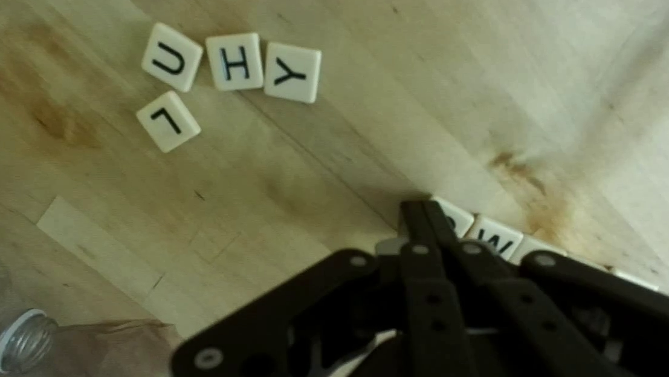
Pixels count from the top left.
i need the depth for the spot at column 78, row 89
I need it in centimetres. 17.6
How far back from the lens is the spot at column 29, row 296? I need it in centimetres. 22.8
For this image, determine the depth of the spot at column 355, row 57. I need it in centimetres. 15.5
camera to the spot at column 408, row 296 distance pls
I need it in centimetres. 9.8
Give the 3D distance separating the spot at column 457, row 217 and the spot at column 78, row 89. I need it in centimetres. 15.7
What depth would a depth sensor at the camera report for the spot at column 457, row 217? I need it in centimetres. 17.2
Please report the distance between the lens and the spot at column 184, row 117. I need it in centimetres. 16.9
Distance of the spot at column 371, row 71 from camera < 30 cm? yes
